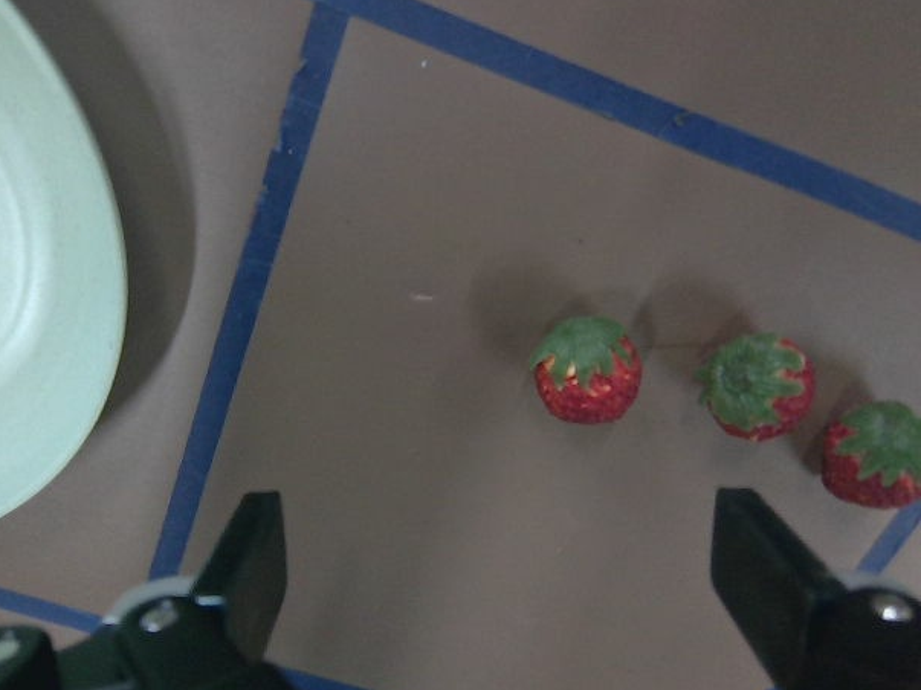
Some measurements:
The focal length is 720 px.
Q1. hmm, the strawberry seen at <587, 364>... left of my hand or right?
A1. Right.

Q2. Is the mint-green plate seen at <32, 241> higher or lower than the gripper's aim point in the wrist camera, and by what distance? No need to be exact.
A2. 6 cm up in the tool frame.

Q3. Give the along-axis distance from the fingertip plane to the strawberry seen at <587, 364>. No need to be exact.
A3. Approx. 5 cm.

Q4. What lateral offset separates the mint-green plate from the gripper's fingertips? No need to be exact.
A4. Roughly 13 cm left for the mint-green plate.

